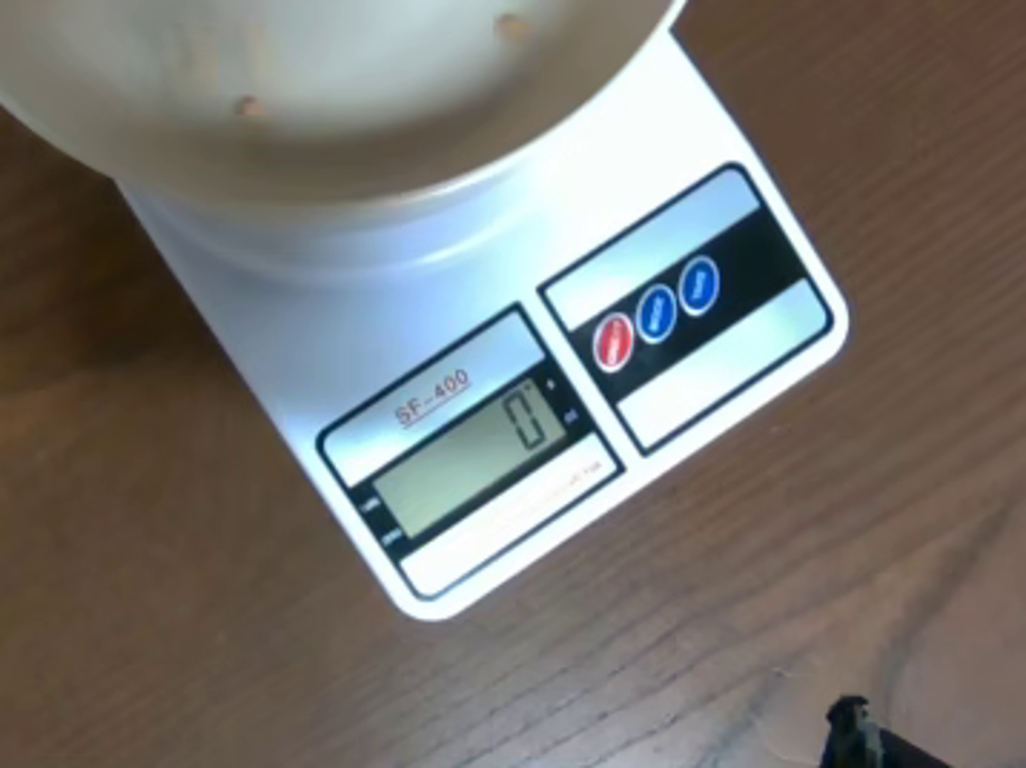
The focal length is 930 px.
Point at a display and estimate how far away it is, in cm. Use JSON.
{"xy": [511, 431], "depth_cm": 25.3}
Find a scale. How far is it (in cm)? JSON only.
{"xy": [568, 322], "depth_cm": 25.4}
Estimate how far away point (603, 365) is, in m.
0.26
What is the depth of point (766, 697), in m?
0.27
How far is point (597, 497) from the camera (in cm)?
25.5
